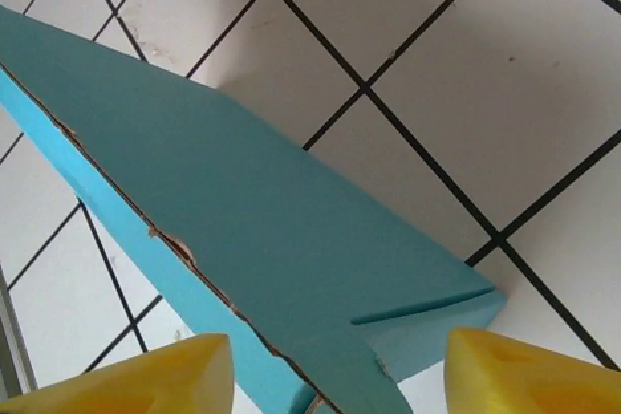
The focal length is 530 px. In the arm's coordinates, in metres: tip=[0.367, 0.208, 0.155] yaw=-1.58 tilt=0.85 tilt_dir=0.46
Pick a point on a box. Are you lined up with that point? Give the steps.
Box: at (234, 201)
Spot straight below the gripper: (368, 351)
Offset right in the picture ≈ -0.046 m
Offset up in the picture ≈ 0.039 m
Picture right, in the arm's axes = (cos(yaw), sin(yaw)) = (cos(-1.58), sin(-1.58)) = (-0.009, -1.000)
Picture up, in the arm's axes = (-sin(yaw), cos(yaw)) = (1.000, -0.009)
Move = offset right * picture right + offset up * picture up = -0.046 * (-0.009, -1.000) + 0.039 * (1.000, -0.009) = (0.039, 0.046) m
Target = tip + move = (0.367, 0.208) + (0.039, 0.046) = (0.406, 0.254) m
Length of the move = sqrt(0.039^2 + 0.046^2) = 0.060 m
Lined up (within 0.02 m)? 0.060 >= 0.02, so no
